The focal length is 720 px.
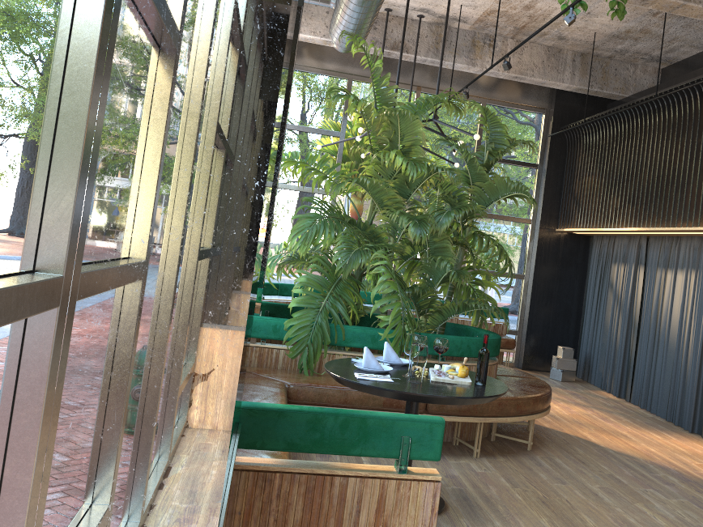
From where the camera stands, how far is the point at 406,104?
276 inches

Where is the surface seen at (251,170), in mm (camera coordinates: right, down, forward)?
(-229, -216, 1690)

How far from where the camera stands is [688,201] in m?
6.84

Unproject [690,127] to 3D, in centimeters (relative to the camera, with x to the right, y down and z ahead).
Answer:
(344, -138, 692)

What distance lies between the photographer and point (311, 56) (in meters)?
9.74

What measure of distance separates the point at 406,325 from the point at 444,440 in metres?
0.98

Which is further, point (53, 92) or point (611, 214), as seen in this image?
point (611, 214)

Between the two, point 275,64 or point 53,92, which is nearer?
point 53,92

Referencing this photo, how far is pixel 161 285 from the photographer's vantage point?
1.68m

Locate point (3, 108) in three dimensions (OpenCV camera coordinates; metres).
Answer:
(-0.59, -0.27, 1.29)

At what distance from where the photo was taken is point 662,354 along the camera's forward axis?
7840mm

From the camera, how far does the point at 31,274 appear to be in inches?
60.2

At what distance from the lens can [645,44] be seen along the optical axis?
8.60 meters

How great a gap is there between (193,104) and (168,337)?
53cm

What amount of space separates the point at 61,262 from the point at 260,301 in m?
4.10

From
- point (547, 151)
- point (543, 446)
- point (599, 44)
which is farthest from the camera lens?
point (547, 151)

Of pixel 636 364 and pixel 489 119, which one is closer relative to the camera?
pixel 489 119

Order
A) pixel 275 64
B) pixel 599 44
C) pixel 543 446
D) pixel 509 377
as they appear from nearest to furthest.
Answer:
pixel 275 64 → pixel 543 446 → pixel 509 377 → pixel 599 44

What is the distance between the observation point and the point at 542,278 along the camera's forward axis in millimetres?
10075

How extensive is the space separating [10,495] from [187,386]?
15.5 inches

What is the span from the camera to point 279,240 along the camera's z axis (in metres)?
9.91

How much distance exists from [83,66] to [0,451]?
804 millimetres

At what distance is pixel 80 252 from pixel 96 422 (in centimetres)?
38
